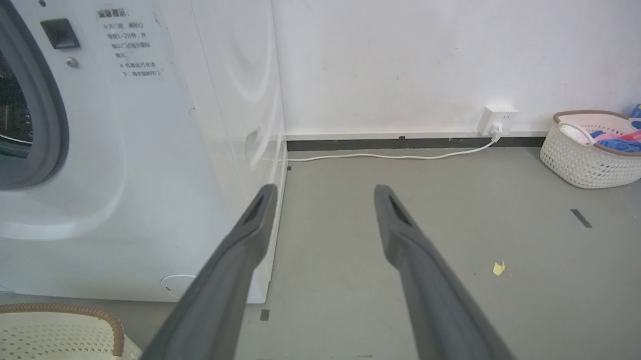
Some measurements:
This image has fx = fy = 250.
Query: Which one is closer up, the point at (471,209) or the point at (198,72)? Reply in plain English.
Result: The point at (198,72) is in front.
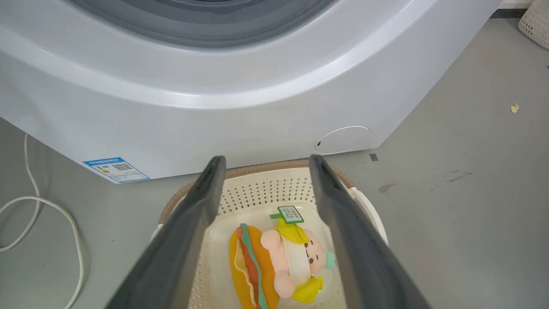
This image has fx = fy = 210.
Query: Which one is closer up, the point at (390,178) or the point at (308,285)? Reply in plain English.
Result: The point at (308,285) is in front.
